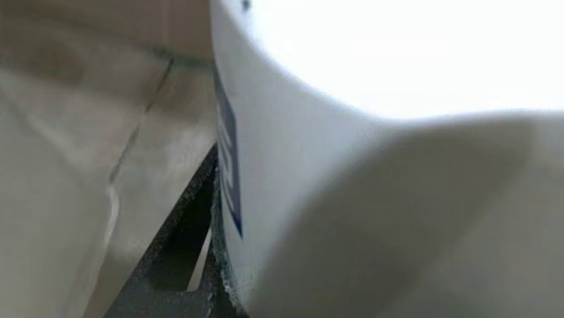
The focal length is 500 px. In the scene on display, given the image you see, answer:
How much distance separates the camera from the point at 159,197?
402mm

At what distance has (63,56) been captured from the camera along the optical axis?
0.48 m

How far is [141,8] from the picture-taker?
45.5cm

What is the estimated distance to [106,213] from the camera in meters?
0.38

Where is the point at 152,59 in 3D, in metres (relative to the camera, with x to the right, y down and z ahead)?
(-0.125, -0.097, 0.495)

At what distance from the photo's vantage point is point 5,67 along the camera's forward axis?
0.47 metres

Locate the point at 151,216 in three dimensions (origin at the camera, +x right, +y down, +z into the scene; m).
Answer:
(-0.100, 0.044, 0.391)

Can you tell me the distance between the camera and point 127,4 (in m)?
0.45

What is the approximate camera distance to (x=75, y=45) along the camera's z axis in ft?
1.61

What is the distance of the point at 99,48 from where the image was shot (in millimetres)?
493

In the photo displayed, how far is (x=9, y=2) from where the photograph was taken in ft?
1.60
